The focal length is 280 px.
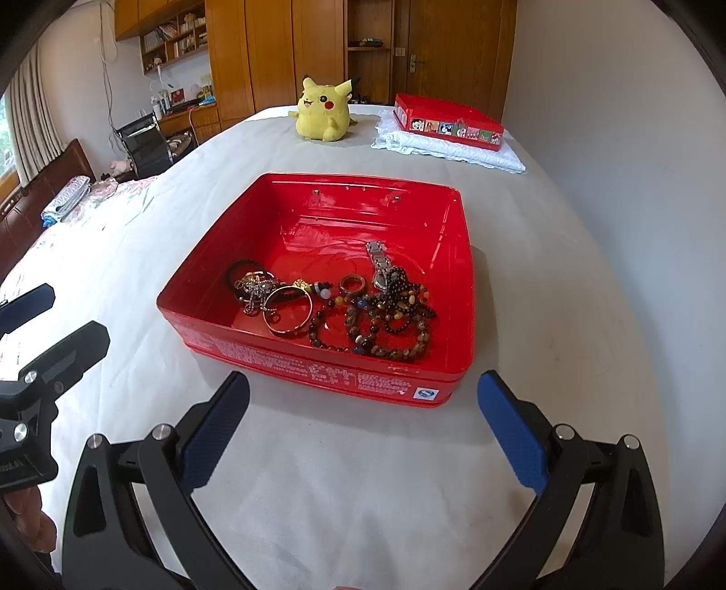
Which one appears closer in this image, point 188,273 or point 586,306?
point 188,273

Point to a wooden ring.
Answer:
[353, 285]

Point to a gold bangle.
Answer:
(291, 311)

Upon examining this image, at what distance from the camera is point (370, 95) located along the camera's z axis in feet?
5.922

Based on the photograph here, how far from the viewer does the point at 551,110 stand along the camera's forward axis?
1.111m

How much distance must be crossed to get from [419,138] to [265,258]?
418mm

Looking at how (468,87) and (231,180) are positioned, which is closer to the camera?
(231,180)

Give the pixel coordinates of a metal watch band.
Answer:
(380, 266)

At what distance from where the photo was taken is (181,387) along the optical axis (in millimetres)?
203

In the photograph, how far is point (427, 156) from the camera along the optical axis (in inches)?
20.26

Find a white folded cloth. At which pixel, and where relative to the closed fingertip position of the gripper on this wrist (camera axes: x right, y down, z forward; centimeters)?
(454, 148), offset (18.9, -35.2, 37.8)

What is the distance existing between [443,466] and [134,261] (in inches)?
18.25

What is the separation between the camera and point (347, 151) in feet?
1.704

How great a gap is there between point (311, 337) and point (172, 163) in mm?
2345

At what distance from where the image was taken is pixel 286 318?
0.254 m

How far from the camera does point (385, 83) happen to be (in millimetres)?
1708

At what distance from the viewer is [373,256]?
0.992ft

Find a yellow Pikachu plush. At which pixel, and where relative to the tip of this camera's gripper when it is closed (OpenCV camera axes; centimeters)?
(323, 111), offset (-8.8, -43.2, 36.5)

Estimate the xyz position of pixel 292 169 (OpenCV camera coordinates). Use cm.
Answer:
(-13.2, -23.5, 46.2)

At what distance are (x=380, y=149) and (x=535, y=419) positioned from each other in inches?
22.78

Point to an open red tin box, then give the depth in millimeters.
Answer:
(318, 368), 179 millimeters

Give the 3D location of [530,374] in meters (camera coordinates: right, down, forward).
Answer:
(0.151, 0.071, 0.215)

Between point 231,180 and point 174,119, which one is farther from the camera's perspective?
point 174,119
